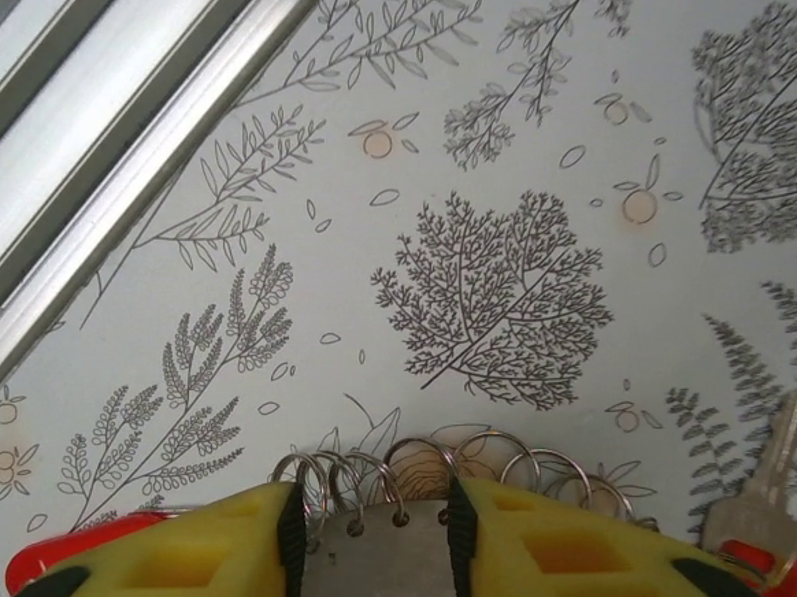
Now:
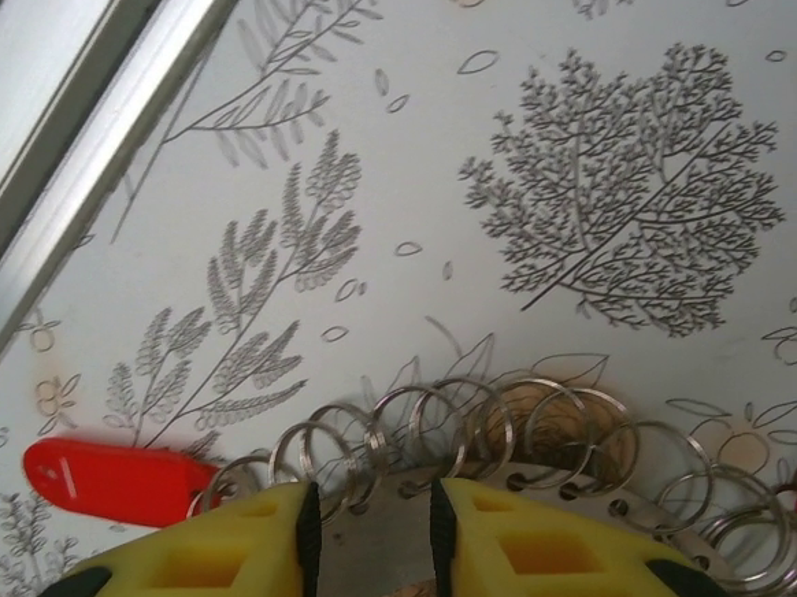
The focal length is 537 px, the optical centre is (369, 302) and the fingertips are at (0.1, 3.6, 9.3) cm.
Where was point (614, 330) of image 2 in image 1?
[494, 405]
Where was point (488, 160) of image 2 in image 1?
[392, 270]
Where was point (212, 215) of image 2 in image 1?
[170, 308]
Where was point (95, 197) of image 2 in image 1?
[68, 290]
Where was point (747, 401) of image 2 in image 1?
[598, 462]
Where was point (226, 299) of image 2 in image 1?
[177, 378]
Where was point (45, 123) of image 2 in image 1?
[31, 229]
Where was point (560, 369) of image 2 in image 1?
[453, 436]
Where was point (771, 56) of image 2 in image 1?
[593, 203]
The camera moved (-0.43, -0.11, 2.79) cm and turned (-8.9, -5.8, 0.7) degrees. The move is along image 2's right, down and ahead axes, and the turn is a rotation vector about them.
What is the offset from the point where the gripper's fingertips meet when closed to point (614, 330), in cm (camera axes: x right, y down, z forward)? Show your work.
Same point in image 1: (494, 405)
Lens distortion: small
Without the rotation = (494, 405) rotated by (8.9, 5.8, -0.7) degrees = (551, 320)
Disparity in x = 551 − 614 = -63 px
Pixels from centre = 551 − 369 = 182 px
Depth = (focal length × move right − pixels from centre × move ahead) / disparity = (537 × (-0.43) − 182 × 2.79) / (-63) = (-230.91 − 507.78) / (-63) = -738.69 / (-63) = 11.7 cm
Right of the camera = (x − centre x) × depth / focal length = (614 − 369) × 11.7 / 537 = 5.3 cm
Down from the camera = (y − centre y) × depth / focal length = (330 − 302) × 11.7 / 537 = 0.6 cm
From the fingertips = (right, down, depth) − fingertips = (5.3, 0.6, 11.7) − (0.1, 3.6, 9.3) = (5.2, -3.0, 2.4) cm
Is that point where the fingertips would close? no
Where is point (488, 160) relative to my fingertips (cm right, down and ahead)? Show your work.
Same point in image 1: (392, 270)
Lens distortion: small
Without the rotation = (392, 270) rotated by (8.9, 5.8, -0.7) degrees = (447, 183)
Disparity in x = 447 − 488 = -41 px
Pixels from centre = 447 − 369 = 78 px
Depth = (focal length × move right − pixels from centre × move ahead) / disparity = (537 × (-0.43) − 78 × 2.79) / (-41) = (-230.91 − 217.62) / (-41) = -448.53 / (-41) = 10.9 cm
Right of the camera = (x − centre x) × depth / focal length = (488 − 369) × 10.9 / 537 = 2.4 cm
Down from the camera = (y − centre y) × depth / focal length = (160 − 302) × 10.9 / 537 = -2.9 cm
From the fingertips = (right, down, depth) − fingertips = (2.4, -2.9, 10.9) − (0.1, 3.6, 9.3) = (2.3, -6.5, 1.6) cm
Is that point where the fingertips would close? no
